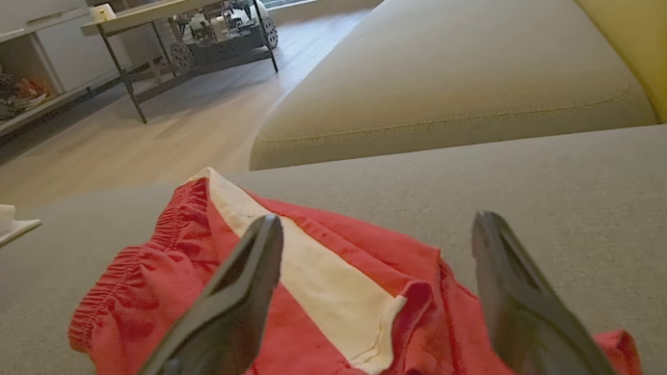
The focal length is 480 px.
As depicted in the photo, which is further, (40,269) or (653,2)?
(653,2)

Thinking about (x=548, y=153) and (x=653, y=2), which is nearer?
(x=548, y=153)

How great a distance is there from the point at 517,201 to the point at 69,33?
2614 millimetres

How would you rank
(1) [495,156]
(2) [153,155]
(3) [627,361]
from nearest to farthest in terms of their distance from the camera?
1. (3) [627,361]
2. (1) [495,156]
3. (2) [153,155]

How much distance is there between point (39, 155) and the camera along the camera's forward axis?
2121mm

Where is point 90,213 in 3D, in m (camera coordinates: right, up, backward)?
(-0.251, -0.026, -0.518)

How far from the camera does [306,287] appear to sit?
0.893ft

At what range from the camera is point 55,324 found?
34.4 centimetres

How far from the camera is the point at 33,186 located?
1776mm

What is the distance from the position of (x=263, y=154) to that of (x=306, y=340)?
490 mm

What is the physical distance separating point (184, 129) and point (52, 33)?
1011 millimetres

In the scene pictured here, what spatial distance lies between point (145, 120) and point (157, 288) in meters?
1.986

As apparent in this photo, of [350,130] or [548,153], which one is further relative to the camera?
[350,130]

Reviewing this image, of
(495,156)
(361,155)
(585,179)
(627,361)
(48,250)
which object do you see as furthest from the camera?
(361,155)

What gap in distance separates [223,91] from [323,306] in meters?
2.084

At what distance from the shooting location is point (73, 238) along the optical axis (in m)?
0.465

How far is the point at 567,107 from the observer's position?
0.554m

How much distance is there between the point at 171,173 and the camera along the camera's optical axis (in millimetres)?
1531

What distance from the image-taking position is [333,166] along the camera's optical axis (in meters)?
0.453

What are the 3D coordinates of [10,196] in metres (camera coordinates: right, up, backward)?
(-1.131, -0.028, -1.753)

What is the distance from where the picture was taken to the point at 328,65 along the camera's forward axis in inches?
35.20

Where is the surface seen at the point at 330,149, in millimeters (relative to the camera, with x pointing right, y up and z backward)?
(-3, 52, -661)

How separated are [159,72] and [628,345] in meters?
2.918
